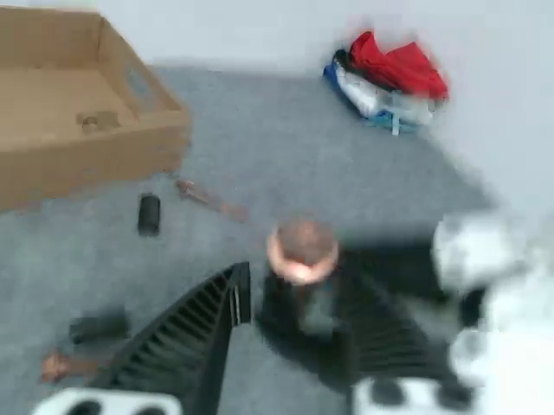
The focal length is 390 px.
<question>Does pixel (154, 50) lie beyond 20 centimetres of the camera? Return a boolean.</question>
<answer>true</answer>
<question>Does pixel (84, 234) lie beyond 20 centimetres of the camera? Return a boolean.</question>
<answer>true</answer>
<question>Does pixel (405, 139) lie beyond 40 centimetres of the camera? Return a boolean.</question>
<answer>true</answer>
